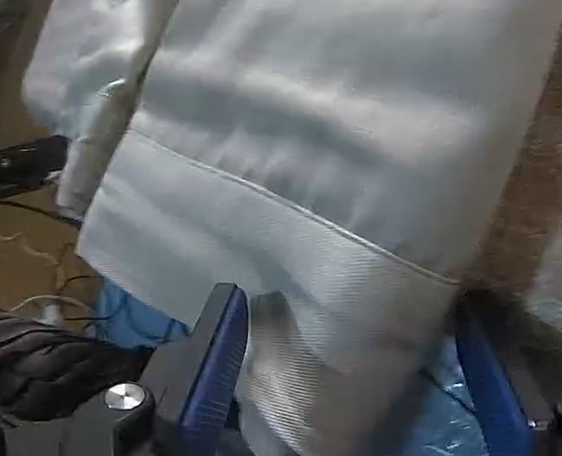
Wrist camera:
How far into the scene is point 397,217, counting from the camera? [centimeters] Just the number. 10.4
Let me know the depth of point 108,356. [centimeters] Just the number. 47.6
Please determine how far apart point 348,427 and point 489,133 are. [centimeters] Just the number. 7.4
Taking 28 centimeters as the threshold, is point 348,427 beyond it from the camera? No
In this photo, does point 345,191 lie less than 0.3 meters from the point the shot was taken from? Yes
